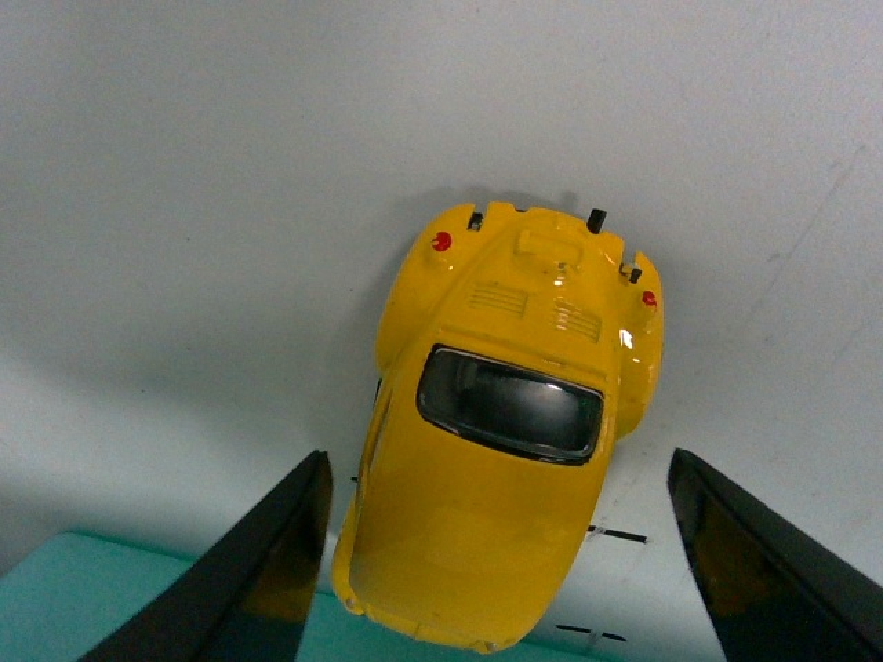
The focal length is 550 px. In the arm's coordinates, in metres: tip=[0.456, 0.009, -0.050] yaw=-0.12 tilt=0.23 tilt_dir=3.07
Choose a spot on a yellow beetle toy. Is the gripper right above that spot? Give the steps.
Yellow beetle toy: at (504, 442)
Spot straight below the gripper: (489, 454)
Error right in the image ~ 0.003 m
Error up in the image ~ 0.016 m
Image right, in the arm's axes = (cos(yaw), sin(yaw)) = (cos(-0.12), sin(-0.12)) = (0.993, -0.120)
Image up, in the arm's axes = (-sin(yaw), cos(yaw)) = (0.120, 0.993)
Move = error right * image right + error up * image up = 0.003 * (0.993, -0.120) + 0.016 * (0.120, 0.993) = (0.005, 0.016) m
Target = tip + move = (0.456, 0.009) + (0.005, 0.016) = (0.461, 0.025) m
Distance to move = sqrt(0.005**2 + 0.016**2) = 0.017 m
Lined up (within 0.02 m)? 0.017 < 0.02, so yes
